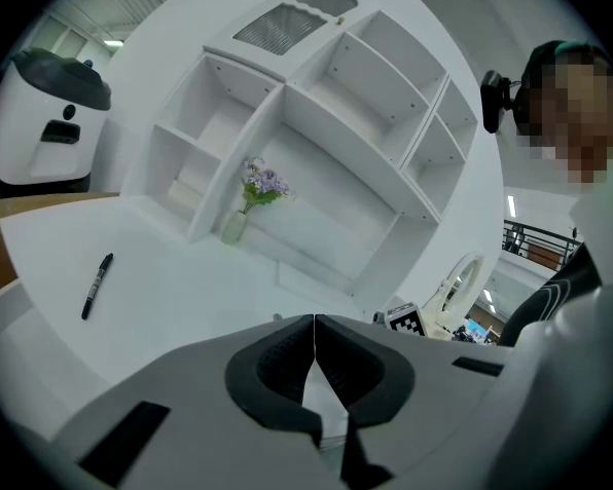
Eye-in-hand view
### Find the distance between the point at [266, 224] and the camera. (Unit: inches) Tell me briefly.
25.4 in, roughly.

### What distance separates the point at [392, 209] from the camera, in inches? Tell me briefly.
Around 28.0 in.

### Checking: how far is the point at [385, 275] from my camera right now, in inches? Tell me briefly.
Roughly 25.3 in.

